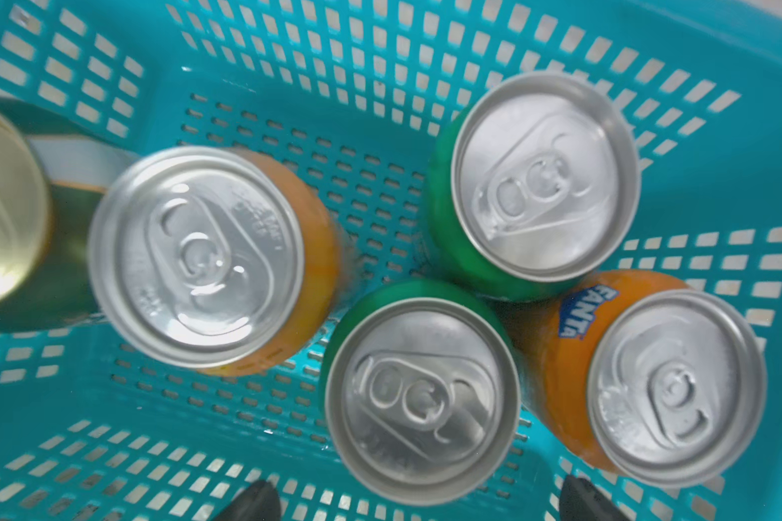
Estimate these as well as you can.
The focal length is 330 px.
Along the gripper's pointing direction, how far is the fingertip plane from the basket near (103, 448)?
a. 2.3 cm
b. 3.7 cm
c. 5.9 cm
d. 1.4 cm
c
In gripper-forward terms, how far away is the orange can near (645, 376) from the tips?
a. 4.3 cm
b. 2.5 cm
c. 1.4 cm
c
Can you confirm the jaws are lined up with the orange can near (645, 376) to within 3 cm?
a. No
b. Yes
a
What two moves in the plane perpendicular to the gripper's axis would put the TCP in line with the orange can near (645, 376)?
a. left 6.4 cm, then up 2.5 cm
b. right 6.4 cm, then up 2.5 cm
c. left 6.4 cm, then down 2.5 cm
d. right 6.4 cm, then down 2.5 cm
b
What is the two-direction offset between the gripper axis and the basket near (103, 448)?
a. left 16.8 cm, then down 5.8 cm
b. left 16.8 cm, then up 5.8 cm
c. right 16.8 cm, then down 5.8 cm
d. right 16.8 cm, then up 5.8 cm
a
